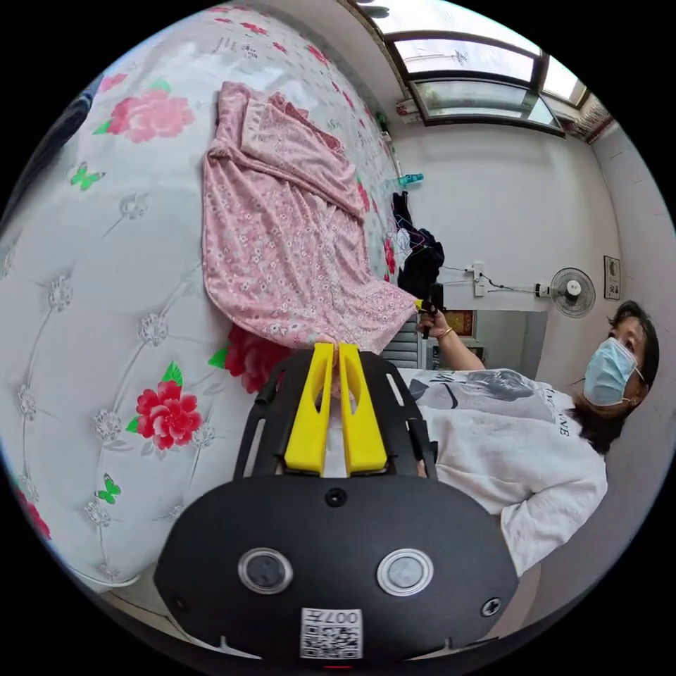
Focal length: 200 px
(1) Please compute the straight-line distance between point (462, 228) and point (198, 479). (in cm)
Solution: I'd say 203.1 centimetres.
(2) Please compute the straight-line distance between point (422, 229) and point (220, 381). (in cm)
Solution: I'd say 147.0 centimetres.
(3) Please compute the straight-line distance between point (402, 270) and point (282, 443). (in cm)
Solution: I'd say 119.2 centimetres.
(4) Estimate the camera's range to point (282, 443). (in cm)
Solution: Around 6.5 centimetres.
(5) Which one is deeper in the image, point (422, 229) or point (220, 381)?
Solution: Point (422, 229) is the more distant one.
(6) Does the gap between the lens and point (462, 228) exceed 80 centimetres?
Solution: yep
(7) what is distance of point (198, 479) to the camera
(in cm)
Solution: Maybe 17.9 centimetres.
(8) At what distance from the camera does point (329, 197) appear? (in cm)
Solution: I'd say 40.4 centimetres.
